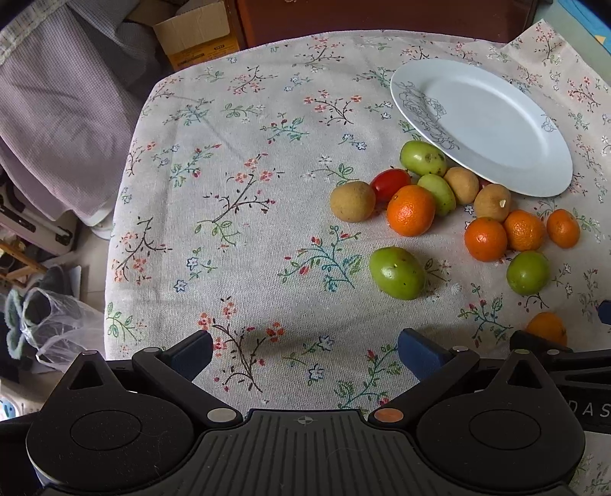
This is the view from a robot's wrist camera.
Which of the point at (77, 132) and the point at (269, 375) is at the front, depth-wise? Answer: the point at (269, 375)
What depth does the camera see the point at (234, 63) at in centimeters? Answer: 28.1 centimetres
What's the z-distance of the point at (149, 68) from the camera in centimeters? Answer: 36.4 centimetres
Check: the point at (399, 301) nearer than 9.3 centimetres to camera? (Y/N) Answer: N
